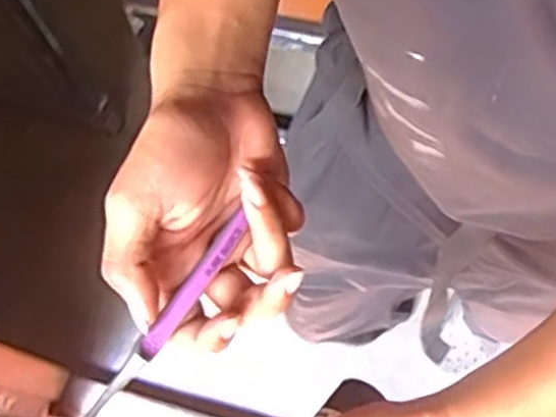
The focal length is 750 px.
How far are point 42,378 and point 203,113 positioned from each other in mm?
967

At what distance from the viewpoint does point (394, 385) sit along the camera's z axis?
1280 millimetres

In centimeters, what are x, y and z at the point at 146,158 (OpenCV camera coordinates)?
(-6.0, -2.3, 35.2)

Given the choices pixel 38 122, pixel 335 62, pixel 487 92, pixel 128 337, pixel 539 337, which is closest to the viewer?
pixel 487 92

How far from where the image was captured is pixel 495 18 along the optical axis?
0.947ft

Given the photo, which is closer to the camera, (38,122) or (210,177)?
(210,177)

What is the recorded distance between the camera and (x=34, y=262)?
1477 millimetres

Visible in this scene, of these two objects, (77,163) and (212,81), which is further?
(77,163)

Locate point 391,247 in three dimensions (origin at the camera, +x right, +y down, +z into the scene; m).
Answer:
(0.092, 0.031, 0.597)

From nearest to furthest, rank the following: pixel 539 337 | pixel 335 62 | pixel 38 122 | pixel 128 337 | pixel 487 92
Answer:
pixel 487 92 → pixel 539 337 → pixel 335 62 → pixel 128 337 → pixel 38 122

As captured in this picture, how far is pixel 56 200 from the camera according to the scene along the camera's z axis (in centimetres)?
152.1

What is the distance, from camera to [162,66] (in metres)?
0.38

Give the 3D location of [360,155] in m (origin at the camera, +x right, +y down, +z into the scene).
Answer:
(0.065, -0.042, 0.582)

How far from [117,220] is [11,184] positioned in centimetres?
121.7

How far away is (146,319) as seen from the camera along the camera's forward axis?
0.36 metres

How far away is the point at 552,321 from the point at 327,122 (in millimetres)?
277

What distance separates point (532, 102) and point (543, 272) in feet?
0.74

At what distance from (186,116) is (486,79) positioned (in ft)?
0.46

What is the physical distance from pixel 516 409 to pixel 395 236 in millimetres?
251

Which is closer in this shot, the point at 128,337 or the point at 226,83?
the point at 226,83

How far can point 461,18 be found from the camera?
0.30 m

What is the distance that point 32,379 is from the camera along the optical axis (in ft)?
3.89

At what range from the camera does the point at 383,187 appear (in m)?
0.58
